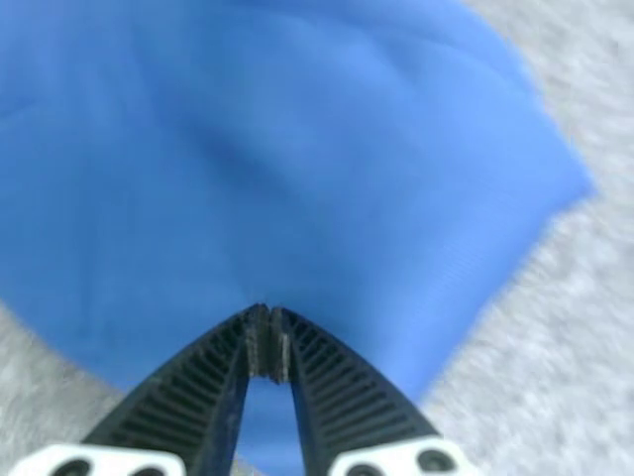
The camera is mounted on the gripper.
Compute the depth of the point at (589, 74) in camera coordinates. roughly 15.2 centimeters
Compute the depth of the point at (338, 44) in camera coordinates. roughly 14.1 centimeters
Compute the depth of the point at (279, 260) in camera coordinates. roughly 14.2 centimeters
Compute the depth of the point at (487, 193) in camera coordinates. roughly 13.4 centimeters
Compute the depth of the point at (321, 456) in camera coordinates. roughly 7.9 centimeters
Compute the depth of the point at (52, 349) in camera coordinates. roughly 15.9 centimeters
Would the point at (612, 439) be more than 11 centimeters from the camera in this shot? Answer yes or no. yes
